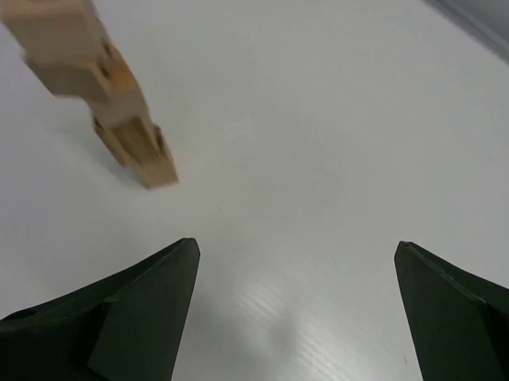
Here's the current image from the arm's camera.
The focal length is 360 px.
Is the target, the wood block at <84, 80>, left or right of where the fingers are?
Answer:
left
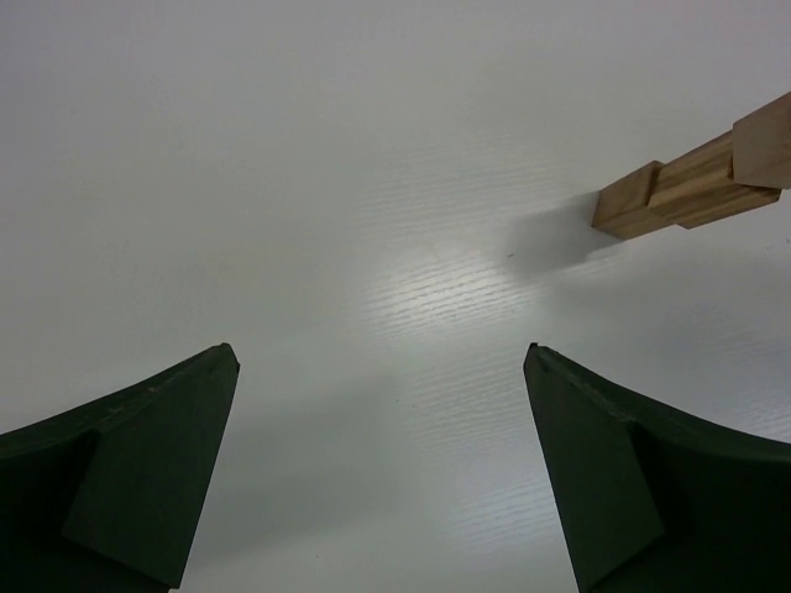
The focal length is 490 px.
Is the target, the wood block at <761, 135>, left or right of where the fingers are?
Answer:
right
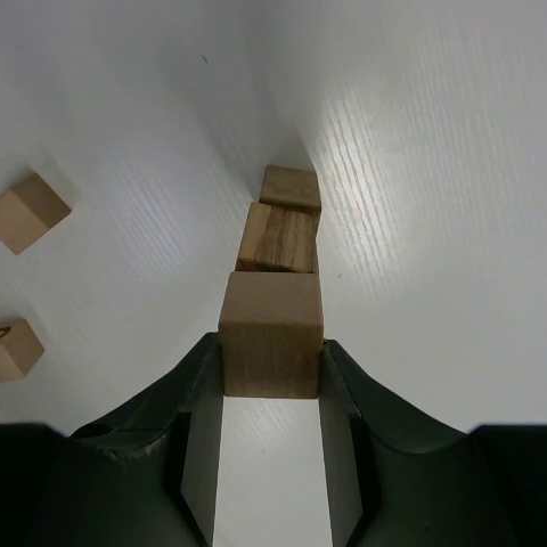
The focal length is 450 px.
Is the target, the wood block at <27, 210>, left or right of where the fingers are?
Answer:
left
